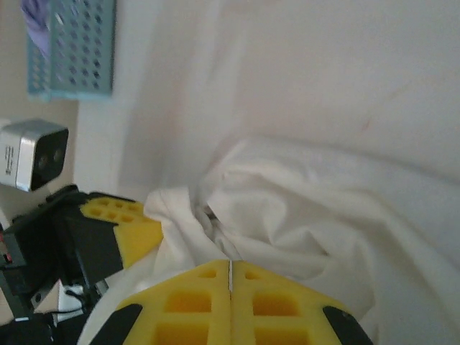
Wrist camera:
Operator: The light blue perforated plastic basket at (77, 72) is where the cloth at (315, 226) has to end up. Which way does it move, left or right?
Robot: left
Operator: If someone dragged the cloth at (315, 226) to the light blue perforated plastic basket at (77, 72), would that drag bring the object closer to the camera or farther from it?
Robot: farther
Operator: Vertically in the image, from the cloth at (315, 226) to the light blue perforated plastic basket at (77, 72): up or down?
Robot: up
